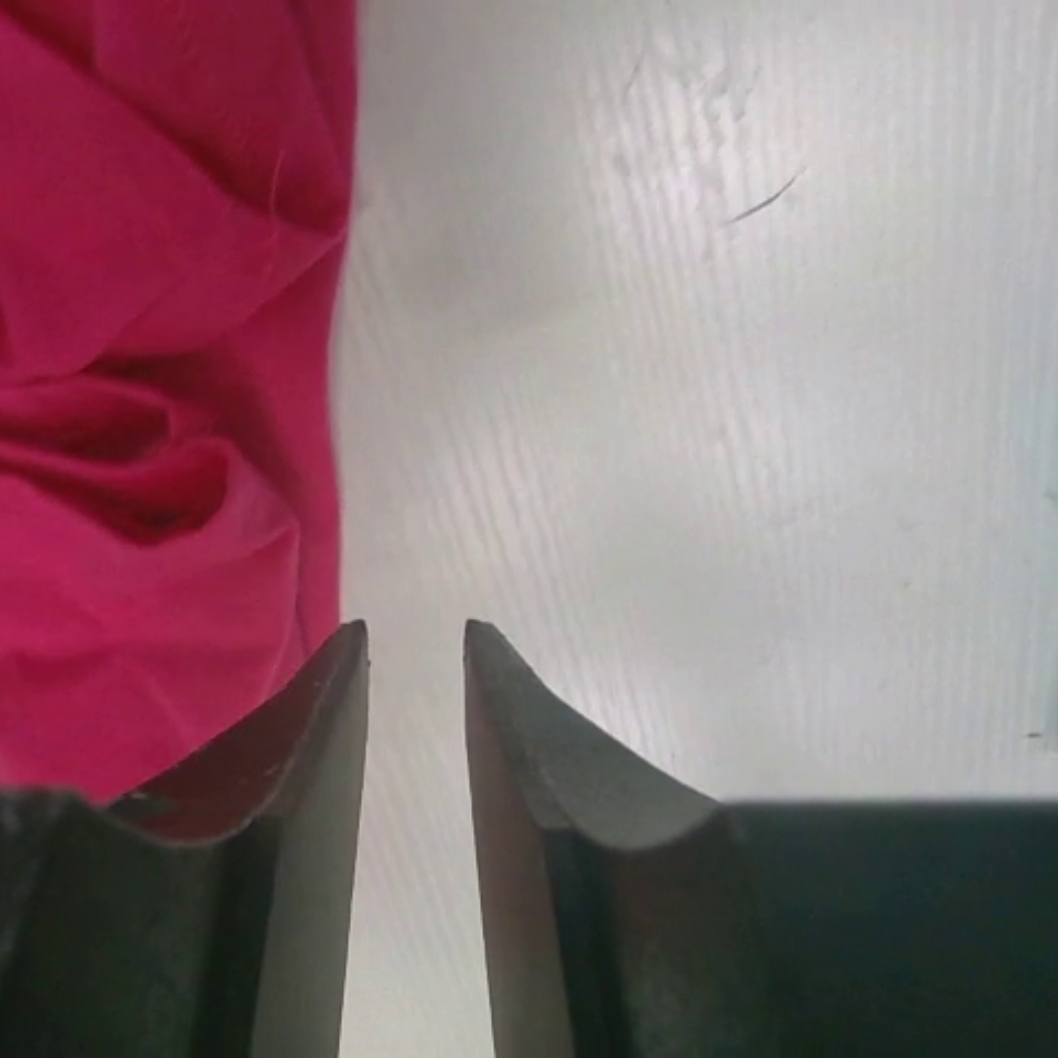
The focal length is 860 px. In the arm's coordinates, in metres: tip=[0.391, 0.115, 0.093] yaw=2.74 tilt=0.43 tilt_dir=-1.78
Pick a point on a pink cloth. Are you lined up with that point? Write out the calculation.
Pink cloth: at (29, 236)
Where the gripper would land: (444, 472)
Offset right in the image ≈ -0.082 m
Offset up in the image ≈ 0.061 m
Image right, in the arm's axes = (cos(yaw), sin(yaw)) = (cos(2.74), sin(2.74)) = (-0.920, 0.391)
Image up, in the arm's axes = (-sin(yaw), cos(yaw)) = (-0.391, -0.920)
Move = offset right · image right + offset up · image up = -0.082 · (-0.920, 0.391) + 0.061 · (-0.391, -0.920) = (0.052, -0.088) m
Goal = tip + move = (0.391, 0.115) + (0.052, -0.088) = (0.443, 0.027) m
Length of the move = √(0.052² + (-0.088)²) = 0.102 m
Lined up (within 0.02 m)? 0.102 ≥ 0.02, so no
